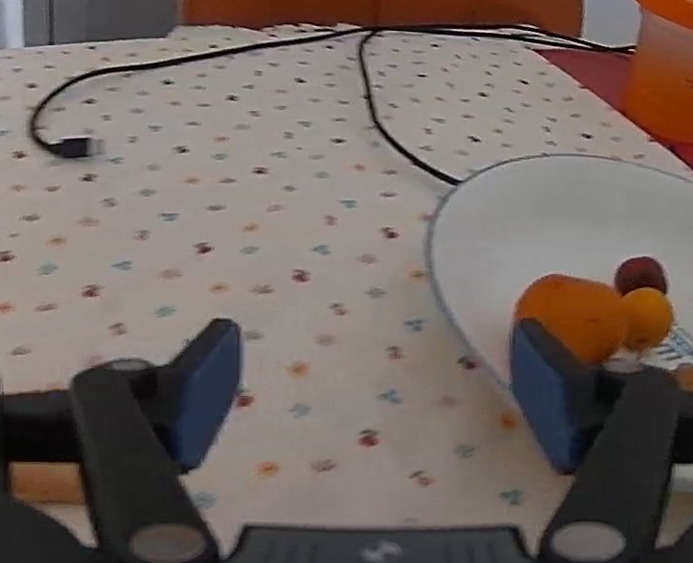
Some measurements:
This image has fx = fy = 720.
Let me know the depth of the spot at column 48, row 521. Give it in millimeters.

64 mm

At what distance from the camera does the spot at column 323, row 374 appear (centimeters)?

26.7 cm

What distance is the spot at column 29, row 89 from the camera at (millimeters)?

409 mm

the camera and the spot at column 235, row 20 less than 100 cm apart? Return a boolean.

true

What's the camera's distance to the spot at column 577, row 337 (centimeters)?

25.0 cm

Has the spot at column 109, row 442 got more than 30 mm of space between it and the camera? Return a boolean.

true

